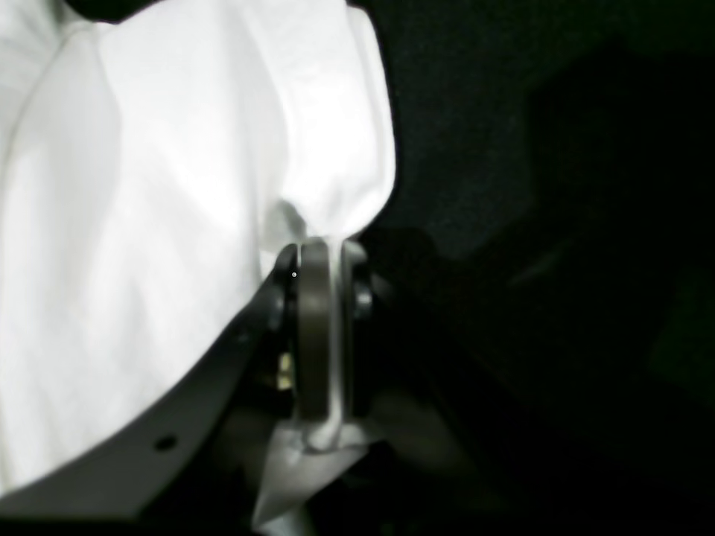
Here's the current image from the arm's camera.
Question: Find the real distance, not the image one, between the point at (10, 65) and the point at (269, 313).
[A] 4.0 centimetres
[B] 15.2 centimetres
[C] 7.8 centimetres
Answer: [B]

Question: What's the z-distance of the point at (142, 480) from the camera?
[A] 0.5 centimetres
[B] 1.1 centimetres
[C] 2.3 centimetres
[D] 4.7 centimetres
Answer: [D]

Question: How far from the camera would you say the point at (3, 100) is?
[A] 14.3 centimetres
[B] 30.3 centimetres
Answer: [A]

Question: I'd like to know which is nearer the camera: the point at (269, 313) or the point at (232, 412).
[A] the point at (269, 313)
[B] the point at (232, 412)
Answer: [B]

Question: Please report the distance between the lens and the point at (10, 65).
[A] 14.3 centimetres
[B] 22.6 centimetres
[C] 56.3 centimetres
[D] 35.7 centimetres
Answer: [A]

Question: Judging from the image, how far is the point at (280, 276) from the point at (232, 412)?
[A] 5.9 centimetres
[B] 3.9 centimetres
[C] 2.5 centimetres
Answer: [B]

